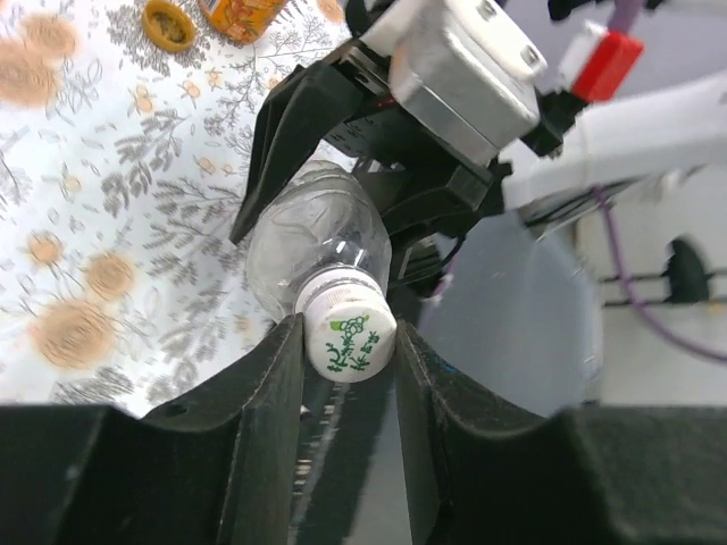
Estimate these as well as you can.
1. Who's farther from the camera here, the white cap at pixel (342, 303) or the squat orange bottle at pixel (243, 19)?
The squat orange bottle.
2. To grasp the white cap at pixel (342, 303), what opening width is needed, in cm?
About 2.7 centimeters.
